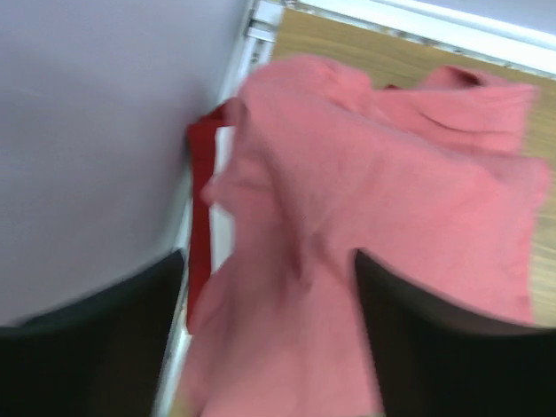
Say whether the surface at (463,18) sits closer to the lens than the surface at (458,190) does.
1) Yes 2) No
2
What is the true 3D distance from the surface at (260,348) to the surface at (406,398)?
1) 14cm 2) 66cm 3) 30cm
1
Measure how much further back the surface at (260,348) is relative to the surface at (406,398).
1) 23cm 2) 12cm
2
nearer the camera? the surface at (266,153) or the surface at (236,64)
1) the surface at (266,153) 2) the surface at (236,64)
1
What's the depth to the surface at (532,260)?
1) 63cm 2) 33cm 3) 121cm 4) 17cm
2
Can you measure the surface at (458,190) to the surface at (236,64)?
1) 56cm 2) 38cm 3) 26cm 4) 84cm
3
